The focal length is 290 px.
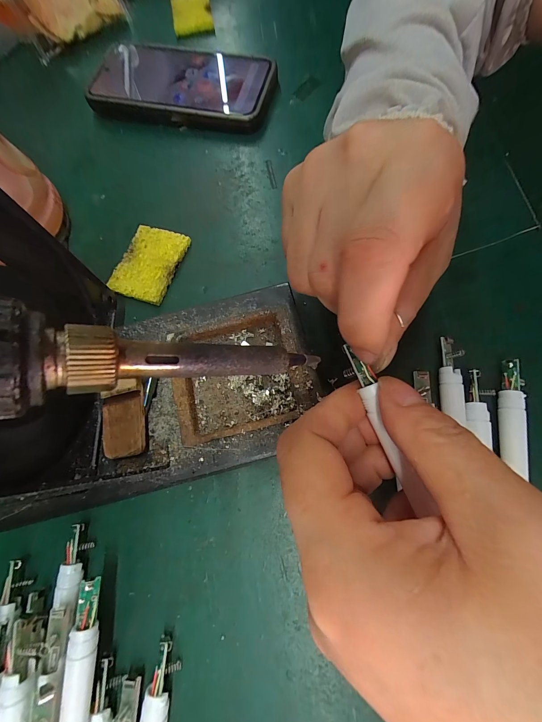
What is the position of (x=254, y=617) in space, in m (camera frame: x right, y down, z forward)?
(-0.008, 0.128, 0.145)

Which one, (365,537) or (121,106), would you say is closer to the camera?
(365,537)

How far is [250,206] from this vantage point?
0.221m

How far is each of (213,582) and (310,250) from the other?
0.168 m

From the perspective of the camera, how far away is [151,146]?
0.249 m

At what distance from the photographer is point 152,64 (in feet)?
0.804

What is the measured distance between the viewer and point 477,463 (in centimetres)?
7.7

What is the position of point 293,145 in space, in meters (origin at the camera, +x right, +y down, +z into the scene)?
(0.019, -0.176, 0.239)

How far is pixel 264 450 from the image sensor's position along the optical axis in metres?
0.157

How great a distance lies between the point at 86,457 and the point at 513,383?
0.233 metres

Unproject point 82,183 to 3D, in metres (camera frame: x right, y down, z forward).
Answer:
(-0.155, -0.146, 0.241)

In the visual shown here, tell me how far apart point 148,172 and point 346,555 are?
287mm

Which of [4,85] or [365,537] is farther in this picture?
[4,85]

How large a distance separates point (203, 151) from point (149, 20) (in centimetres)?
20.0

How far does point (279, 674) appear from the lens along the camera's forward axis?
0.451 feet

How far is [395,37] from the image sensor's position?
163 mm

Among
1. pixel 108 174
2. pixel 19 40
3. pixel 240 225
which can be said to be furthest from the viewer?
pixel 19 40

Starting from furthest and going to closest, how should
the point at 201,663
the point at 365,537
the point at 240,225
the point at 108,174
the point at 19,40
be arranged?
the point at 19,40, the point at 108,174, the point at 240,225, the point at 201,663, the point at 365,537

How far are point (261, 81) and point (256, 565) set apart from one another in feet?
1.149

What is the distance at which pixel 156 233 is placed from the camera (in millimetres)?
212

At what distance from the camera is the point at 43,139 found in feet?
0.873

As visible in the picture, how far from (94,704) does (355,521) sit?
164 millimetres
